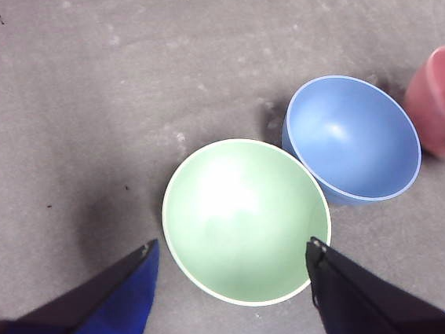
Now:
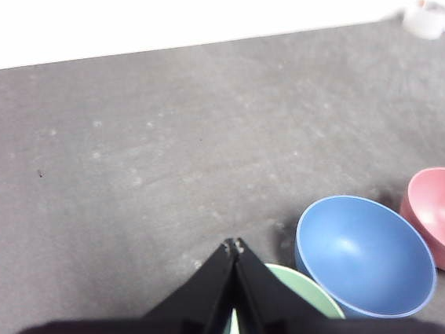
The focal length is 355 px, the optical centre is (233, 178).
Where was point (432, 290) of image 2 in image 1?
[414, 177]
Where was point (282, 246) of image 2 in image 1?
[269, 126]
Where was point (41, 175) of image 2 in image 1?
[3, 22]
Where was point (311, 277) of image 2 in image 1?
[297, 157]
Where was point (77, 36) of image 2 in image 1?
out of view
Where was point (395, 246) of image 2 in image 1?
[385, 134]
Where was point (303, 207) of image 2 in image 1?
[295, 88]
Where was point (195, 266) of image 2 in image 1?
[178, 138]
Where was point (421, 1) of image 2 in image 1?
out of view
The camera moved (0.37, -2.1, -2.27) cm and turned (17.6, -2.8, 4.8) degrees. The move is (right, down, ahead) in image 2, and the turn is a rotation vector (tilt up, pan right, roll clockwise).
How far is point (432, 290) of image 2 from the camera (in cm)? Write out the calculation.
Match in image 1: (414, 177)
Lens distortion: small
Corrected for the turn = (414, 177) rotated by (-17.6, 2.8, -4.8) degrees = (449, 273)
Shift in x = 449 - 432 = 17 px
Pixels from centre = 449 - 233 = 216 px
Depth = (focal length * move right - pixels from centre * move ahead) / shift = (355 * 0.37 - 216 * (-2.27)) / 17 = (131.35 - (-490.32)) / 17 = 621.67 / 17 = 36.6 cm
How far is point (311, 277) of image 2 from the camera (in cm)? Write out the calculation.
Match in image 1: (297, 157)
Lens distortion: small
Corrected for the turn = (297, 157) rotated by (-17.6, 2.8, -4.8) degrees = (320, 262)
Shift in y = 262 - 277 = -15 px
Pixels from centre = 262 - 178 = 84 px
Depth = (focal length * move down - pixels from centre * move ahead) / shift = (355 * (-2.1) - 84 * (-2.27)) / (-15) = (-745.5 - (-190.68)) / (-15) = -554.82 / (-15) = 37.0 cm
